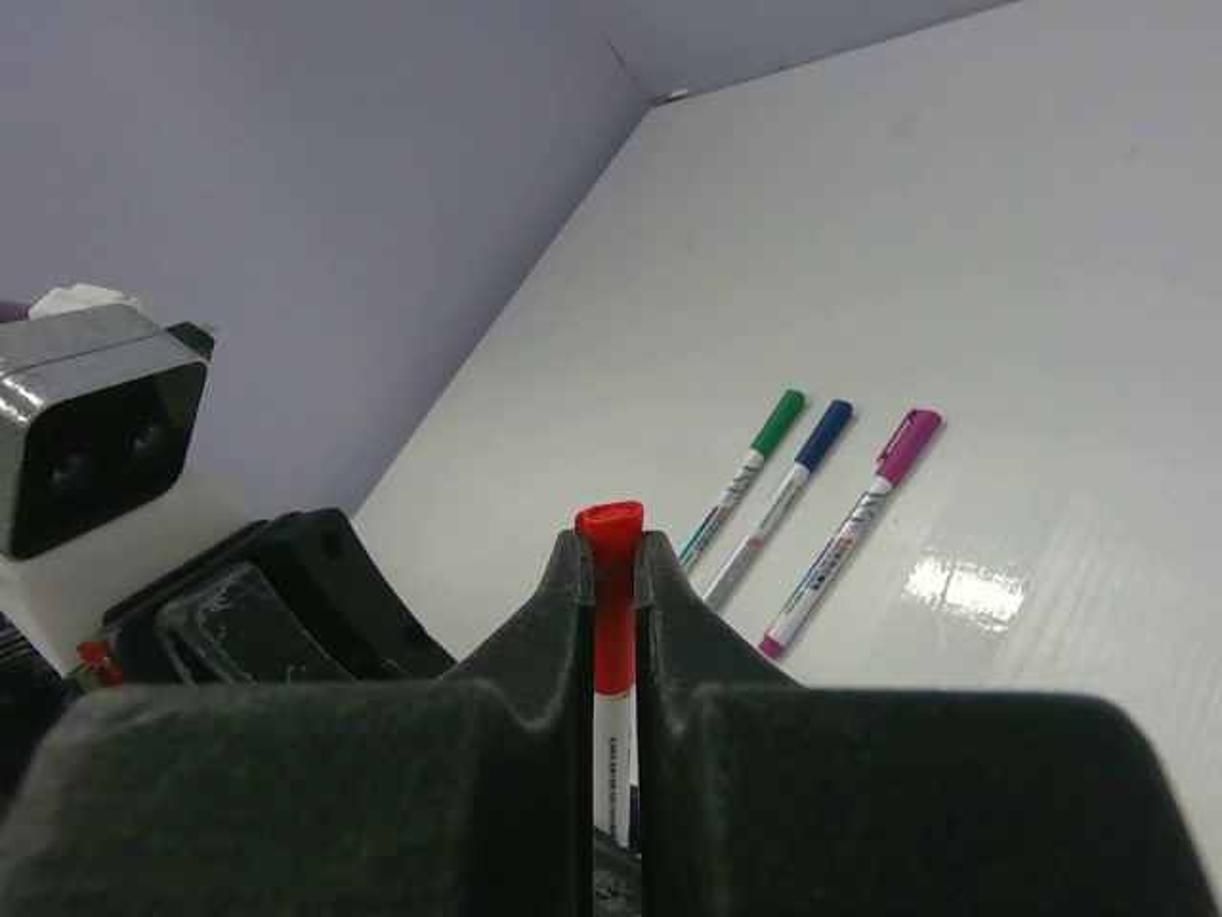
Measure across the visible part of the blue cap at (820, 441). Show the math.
Actual size ≈ 4.1 cm
Endpoints: (804, 466), (847, 402)
Apparent size = √((847 − 804)² + (466 − 402)²) = 77 px
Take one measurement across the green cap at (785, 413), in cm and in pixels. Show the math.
Actual size ≈ 4.1 cm
Endpoints: (760, 452), (800, 391)
Apparent size = √((800 − 760)² + (452 − 391)²) = 73 px
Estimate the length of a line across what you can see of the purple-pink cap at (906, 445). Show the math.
Actual size ≈ 3.9 cm
Endpoints: (884, 477), (930, 411)
Apparent size = √((930 − 884)² + (477 − 411)²) = 80 px
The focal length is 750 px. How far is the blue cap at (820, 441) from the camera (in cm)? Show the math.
Depth = focal length × actual size / apparent size = 750 × 4.1 / 77 = 39.9 cm
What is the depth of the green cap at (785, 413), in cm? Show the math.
Depth = focal length × actual size / apparent size = 750 × 4.1 / 73 = 42.1 cm
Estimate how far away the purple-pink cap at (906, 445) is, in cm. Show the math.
Depth = focal length × actual size / apparent size = 750 × 3.9 / 80 = 36.6 cm
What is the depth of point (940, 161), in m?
0.47
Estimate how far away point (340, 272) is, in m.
0.71
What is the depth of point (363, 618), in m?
0.18
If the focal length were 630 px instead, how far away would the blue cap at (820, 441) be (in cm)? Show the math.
Depth = focal length × actual size / apparent size = 630 × 4.1 / 77 = 33.5 cm
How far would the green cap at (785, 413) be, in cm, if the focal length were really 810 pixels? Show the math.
Depth = focal length × actual size / apparent size = 810 × 4.1 / 73 = 45.5 cm
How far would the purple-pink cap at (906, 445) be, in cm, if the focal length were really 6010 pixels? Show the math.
Depth = focal length × actual size / apparent size = 6010 × 3.9 / 80 = 293.0 cm
